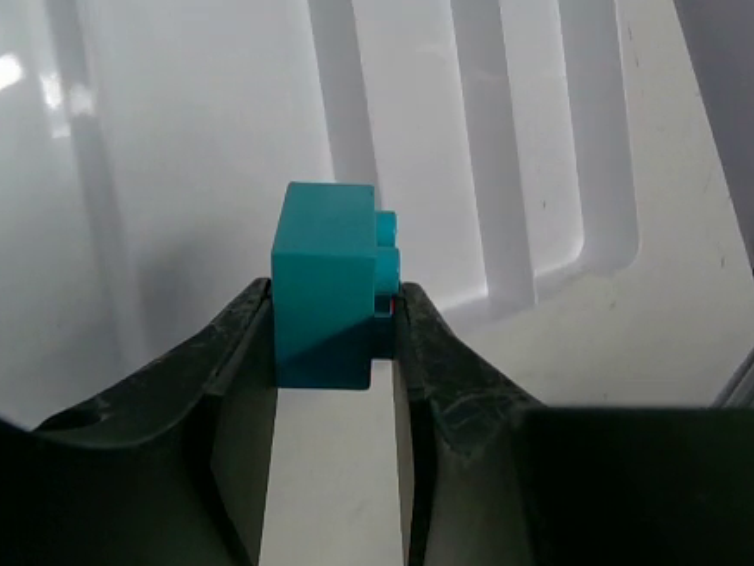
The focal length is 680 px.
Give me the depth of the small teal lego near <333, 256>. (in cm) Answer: 13
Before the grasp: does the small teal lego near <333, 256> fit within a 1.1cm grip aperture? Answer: no
